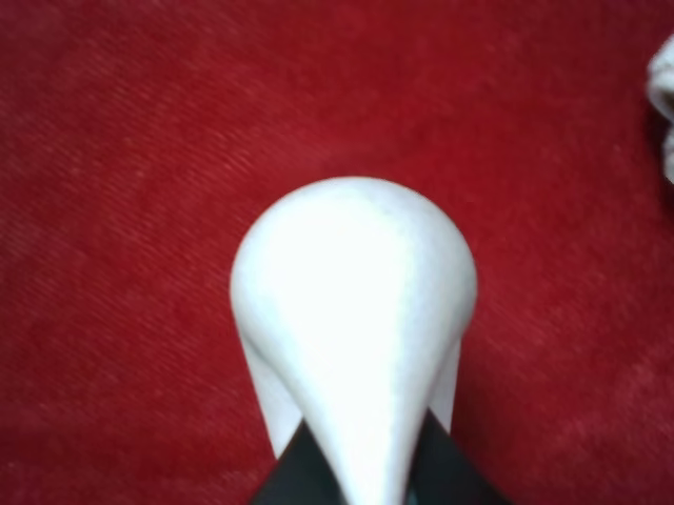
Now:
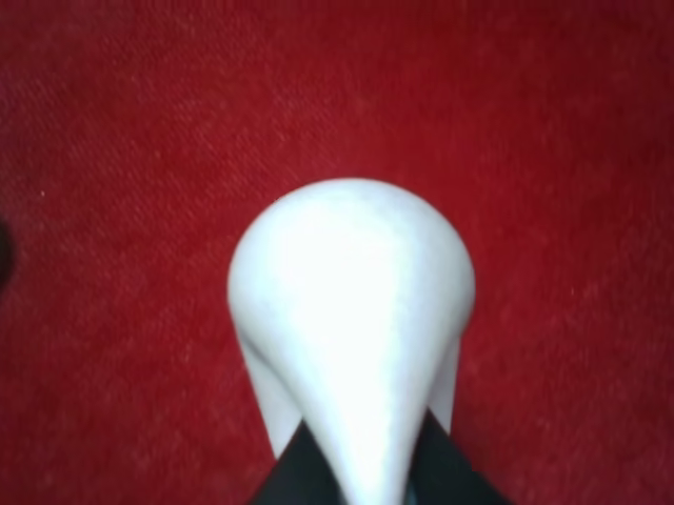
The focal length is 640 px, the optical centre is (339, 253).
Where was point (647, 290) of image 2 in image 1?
[575, 44]
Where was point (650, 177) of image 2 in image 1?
out of view
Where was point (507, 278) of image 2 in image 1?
[420, 47]
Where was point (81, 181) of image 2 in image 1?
out of view
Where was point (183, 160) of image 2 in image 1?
out of view
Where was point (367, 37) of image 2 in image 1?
out of view
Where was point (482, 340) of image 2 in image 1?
[399, 120]
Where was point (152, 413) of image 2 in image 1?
[50, 237]
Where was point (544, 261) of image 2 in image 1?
[460, 23]
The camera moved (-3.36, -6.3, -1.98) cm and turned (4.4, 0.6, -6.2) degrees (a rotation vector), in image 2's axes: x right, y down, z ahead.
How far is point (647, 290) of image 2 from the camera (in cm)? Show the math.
Same point in image 1: (575, 44)
Lens distortion: small
Without the rotation = (575, 44) rotated by (-4.4, -0.6, 6.2) degrees = (581, 123)
Shift in y = 123 − 290 = -167 px
Pixels from centre = 123 − 253 = -130 px
Depth = (focal length × move down − pixels from centre × move ahead) / shift = (640 × (-6.3) − (-130) × (-1.98)) / (-167) = (-4032 − 257.4) / (-167) = -4289.4 / (-167) = 25.7 cm
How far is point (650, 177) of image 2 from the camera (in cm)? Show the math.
Same point in image 1: out of view, so can't triangulate
Depth ≈ 26.0 cm
